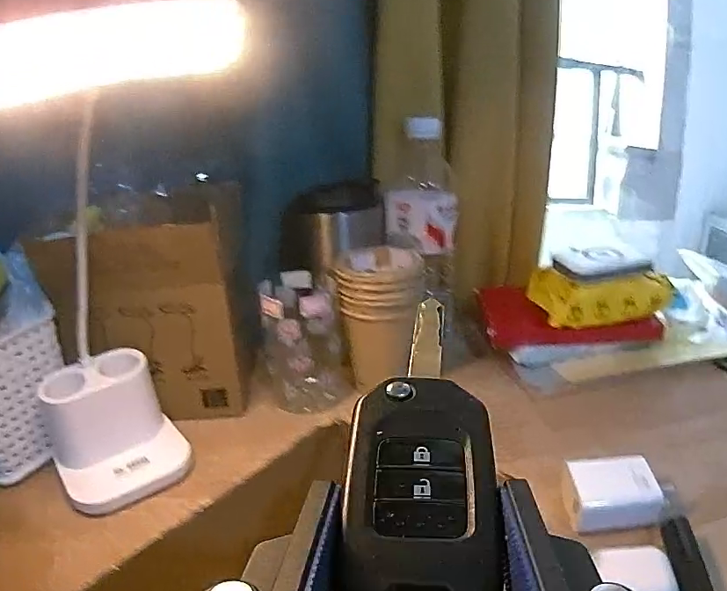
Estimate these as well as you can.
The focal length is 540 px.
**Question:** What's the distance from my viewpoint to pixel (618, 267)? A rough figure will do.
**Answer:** 0.47 m

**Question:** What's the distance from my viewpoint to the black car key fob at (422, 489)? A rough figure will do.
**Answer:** 0.11 m

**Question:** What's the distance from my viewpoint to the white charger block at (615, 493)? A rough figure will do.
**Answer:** 0.29 m

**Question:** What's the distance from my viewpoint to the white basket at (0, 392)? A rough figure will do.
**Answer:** 0.33 m

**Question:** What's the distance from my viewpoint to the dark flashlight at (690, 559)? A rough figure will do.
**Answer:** 0.24 m

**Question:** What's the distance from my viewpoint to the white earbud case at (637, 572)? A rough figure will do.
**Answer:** 0.23 m

